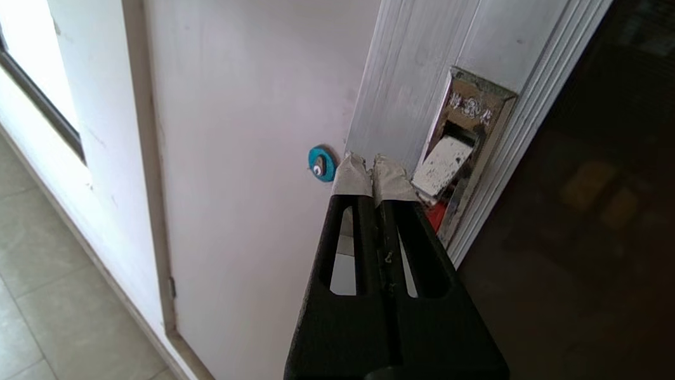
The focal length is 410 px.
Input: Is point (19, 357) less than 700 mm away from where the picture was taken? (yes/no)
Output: No.
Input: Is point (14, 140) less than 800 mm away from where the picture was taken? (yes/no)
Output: No.
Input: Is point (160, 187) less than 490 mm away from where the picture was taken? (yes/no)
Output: No.
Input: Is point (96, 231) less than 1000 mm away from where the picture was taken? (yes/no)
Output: No.
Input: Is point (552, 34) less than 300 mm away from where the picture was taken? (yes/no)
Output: Yes.
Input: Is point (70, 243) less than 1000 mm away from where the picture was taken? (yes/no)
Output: No.
